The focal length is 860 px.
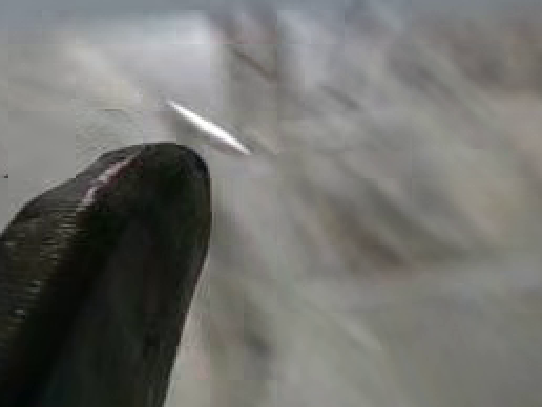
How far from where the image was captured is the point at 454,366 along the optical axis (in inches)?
37.02

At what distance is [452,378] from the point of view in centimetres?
93.2

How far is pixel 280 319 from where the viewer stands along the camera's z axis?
993mm

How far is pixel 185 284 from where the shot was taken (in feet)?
0.32

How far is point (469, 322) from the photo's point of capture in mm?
971

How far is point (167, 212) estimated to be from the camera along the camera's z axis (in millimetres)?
89

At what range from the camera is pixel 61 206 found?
8.3 centimetres

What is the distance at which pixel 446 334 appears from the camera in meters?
0.96

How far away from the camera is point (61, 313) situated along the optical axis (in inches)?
2.73
